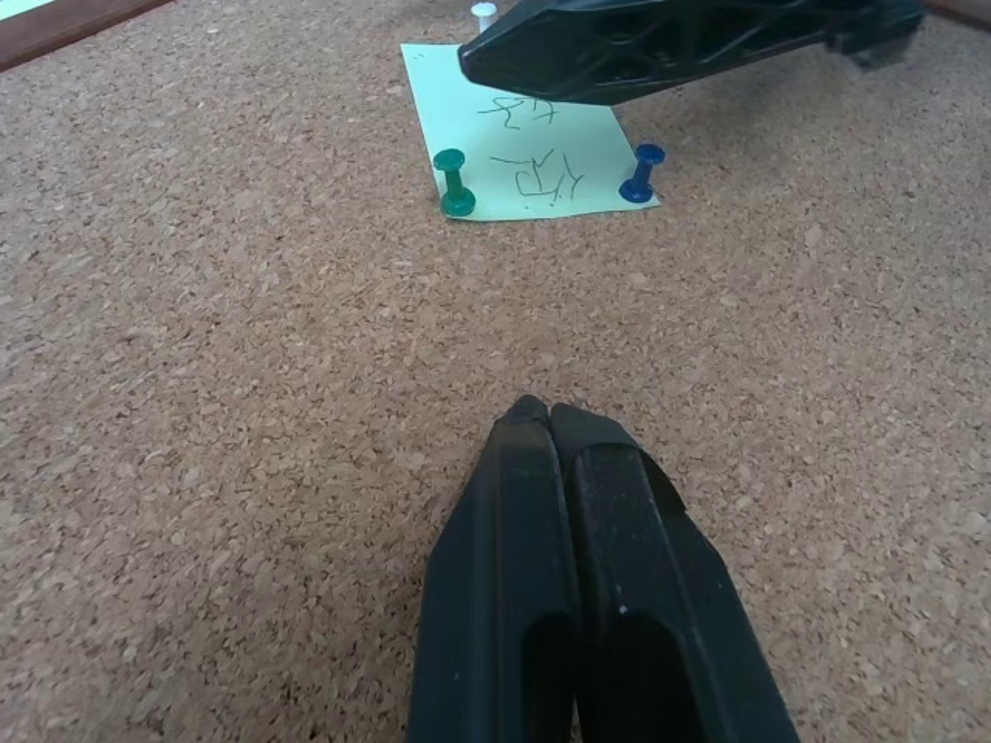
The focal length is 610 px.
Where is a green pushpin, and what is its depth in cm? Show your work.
Location: (454, 183)
Opposite edges: (448, 149), (460, 217)
Size in pixels = sqrt((460 - 448)**2 + (217 - 149)**2) = 69 px
Actual size ~ 1.5 cm
Distance = focal length * actual size / size in pixels = 610 * 1.5 / 69 = 13.3 cm
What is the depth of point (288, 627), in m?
0.087
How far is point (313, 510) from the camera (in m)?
0.097
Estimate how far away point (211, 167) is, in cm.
13.9
